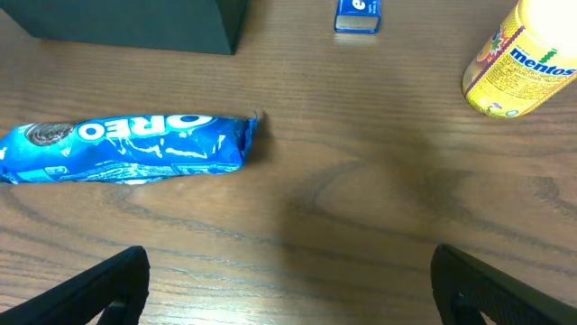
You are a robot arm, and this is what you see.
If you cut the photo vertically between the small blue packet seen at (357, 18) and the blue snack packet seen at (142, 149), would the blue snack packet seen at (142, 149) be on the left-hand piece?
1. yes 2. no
1
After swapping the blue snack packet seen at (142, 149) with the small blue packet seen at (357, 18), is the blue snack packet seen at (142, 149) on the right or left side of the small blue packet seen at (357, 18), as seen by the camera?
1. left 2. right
2
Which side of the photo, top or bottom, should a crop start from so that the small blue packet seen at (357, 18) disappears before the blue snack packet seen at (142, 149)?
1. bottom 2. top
2
